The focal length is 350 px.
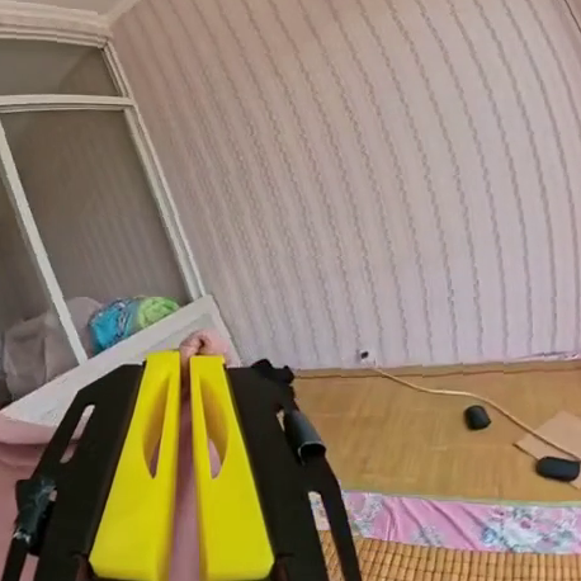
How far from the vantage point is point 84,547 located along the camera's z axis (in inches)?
1.79

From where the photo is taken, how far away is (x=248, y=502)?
0.064 meters

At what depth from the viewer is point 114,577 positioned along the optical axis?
44 mm

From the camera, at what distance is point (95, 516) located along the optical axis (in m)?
0.052

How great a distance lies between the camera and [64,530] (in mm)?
47

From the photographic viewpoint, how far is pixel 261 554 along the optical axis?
5.4 cm

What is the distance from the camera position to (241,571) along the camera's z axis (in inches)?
2.00

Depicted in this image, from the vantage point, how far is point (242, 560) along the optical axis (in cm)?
5.3
